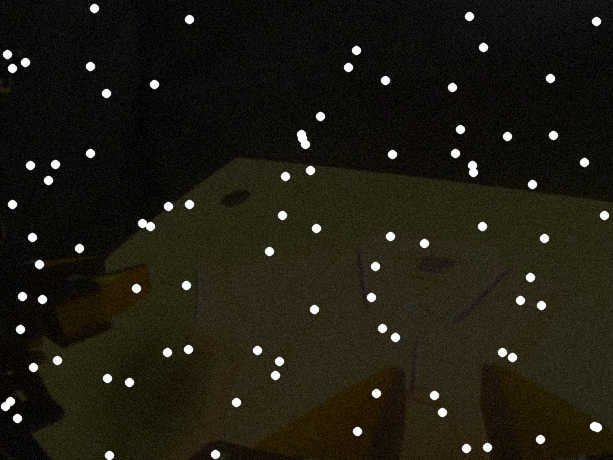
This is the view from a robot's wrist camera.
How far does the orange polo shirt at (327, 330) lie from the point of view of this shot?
The camera is 34.9 centimeters from the orange polo shirt at (327, 330).

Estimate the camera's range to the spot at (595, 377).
It's about 22.0 centimeters away.

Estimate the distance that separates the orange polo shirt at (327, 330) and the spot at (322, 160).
About 44.3 centimeters apart.

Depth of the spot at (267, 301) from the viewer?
I'd say 41.2 centimeters.

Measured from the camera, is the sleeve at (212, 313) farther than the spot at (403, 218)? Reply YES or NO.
NO

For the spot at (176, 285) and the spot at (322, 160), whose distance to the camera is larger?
It would be the spot at (322, 160).

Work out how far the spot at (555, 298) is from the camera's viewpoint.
It's roughly 30.3 centimeters from the lens.

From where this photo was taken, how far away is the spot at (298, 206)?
That's 59.2 centimeters.

